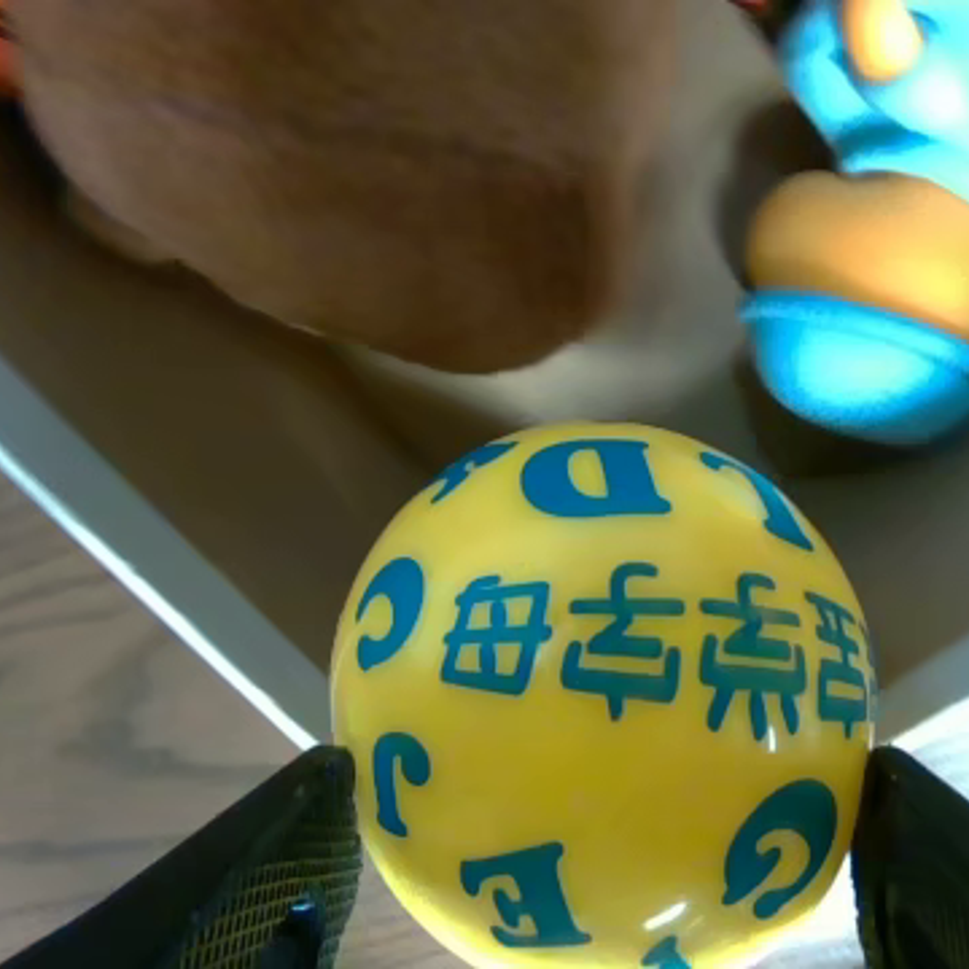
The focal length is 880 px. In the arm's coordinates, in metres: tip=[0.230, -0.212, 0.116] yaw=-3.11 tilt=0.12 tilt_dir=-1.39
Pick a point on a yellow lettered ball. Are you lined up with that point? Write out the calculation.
Yellow lettered ball: at (604, 682)
Spot straight below the gripper: (582, 795)
Error right in the picture ≈ 0.002 m
Error up in the picture ≈ 0.020 m
Picture right, in the arm's axes = (cos(yaw), sin(yaw)) = (cos(-3.11), sin(-3.11)) = (-1.000, -0.032)
Picture up, in the arm's axes = (-sin(yaw), cos(yaw)) = (0.032, -1.000)
Move = error right × picture right + error up × picture up = 0.002 × (-1.000, -0.032) + 0.020 × (0.032, -1.000) = (-0.001, -0.020) m
Target = tip + move = (0.230, -0.212) + (-0.001, -0.020) = (0.229, -0.232) m
Length of the move = √((-0.001)² + (-0.020)²) = 0.02002 m
Lined up (within 0.02 m)? 0.02002 ≥ 0.02, so no
